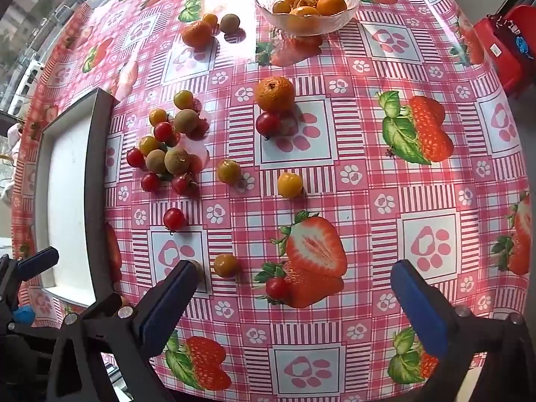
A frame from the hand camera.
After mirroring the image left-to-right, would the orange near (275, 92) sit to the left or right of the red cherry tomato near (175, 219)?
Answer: left
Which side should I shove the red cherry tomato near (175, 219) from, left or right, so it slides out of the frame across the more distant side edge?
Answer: left
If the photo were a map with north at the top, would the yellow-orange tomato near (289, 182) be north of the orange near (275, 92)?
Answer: no
